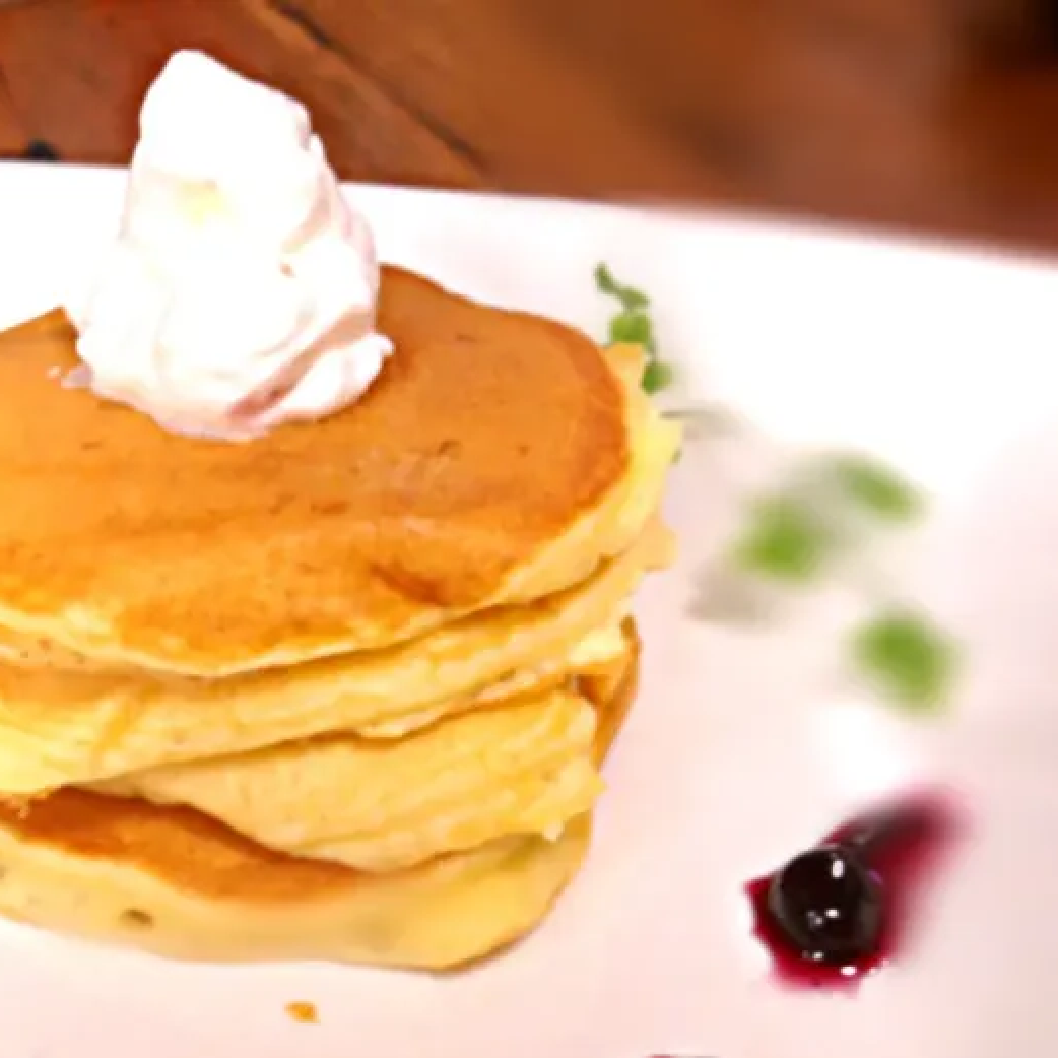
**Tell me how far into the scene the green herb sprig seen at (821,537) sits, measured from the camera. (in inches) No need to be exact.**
15 in from the camera.

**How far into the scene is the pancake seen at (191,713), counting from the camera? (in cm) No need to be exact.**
I'd estimate 32 cm.

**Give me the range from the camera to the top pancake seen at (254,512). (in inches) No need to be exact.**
I'd say 13 in.

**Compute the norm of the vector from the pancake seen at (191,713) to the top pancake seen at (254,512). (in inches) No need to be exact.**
Close to 1 in.

